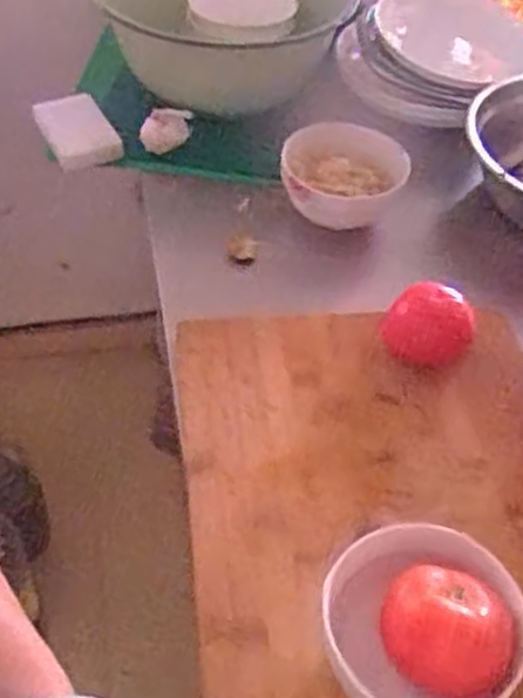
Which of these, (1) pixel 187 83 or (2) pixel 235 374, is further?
(1) pixel 187 83

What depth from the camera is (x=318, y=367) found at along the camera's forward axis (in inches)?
26.10

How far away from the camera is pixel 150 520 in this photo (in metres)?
1.531

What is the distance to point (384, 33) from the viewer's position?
91.5cm

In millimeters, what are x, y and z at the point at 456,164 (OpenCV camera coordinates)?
(205, -193, 903)

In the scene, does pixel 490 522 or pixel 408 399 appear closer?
pixel 490 522

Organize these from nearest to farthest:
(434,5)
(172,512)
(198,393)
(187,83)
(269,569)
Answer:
(269,569), (198,393), (187,83), (434,5), (172,512)

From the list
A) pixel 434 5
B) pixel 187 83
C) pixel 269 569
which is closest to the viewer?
pixel 269 569

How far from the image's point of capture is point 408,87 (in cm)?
90.9

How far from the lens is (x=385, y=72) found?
0.920m

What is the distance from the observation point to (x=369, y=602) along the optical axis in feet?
1.579

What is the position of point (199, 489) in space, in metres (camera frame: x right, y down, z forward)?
(-0.042, 0.097, 0.590)

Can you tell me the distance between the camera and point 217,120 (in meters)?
0.857

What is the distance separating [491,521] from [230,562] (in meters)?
0.179

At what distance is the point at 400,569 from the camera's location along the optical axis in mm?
482

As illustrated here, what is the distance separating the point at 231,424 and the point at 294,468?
0.061m

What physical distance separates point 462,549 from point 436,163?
527mm

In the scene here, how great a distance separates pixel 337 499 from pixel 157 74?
48.9 centimetres

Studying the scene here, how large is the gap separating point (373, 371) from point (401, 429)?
0.179 feet

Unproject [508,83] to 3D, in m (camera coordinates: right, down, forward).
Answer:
(0.252, -0.269, 0.877)

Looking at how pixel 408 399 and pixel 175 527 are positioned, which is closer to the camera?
pixel 408 399

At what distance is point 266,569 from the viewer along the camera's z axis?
53.7 centimetres

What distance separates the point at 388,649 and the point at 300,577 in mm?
79
